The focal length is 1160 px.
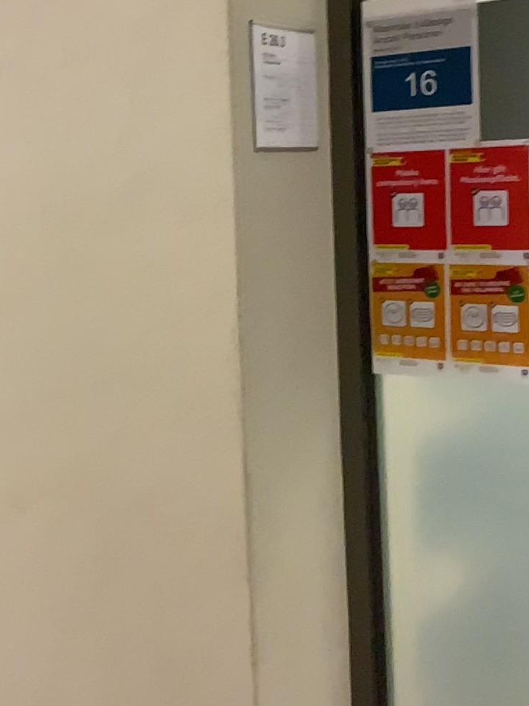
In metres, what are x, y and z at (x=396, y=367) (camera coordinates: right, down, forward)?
(0.24, 0.03, 2.15)

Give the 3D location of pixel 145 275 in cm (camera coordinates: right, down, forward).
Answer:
(-20, -13, 200)

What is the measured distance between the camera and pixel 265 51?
191cm

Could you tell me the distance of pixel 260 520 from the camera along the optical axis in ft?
6.54

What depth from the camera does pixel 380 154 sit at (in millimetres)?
2098

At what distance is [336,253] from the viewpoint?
2.15 meters

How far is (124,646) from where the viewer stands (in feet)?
7.07

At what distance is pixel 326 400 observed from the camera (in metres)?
2.07

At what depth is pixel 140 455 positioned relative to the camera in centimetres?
207

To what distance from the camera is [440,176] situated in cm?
203

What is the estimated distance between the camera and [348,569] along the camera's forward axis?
223cm

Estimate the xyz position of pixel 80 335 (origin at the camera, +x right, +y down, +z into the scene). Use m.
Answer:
(-0.33, -0.03, 2.10)
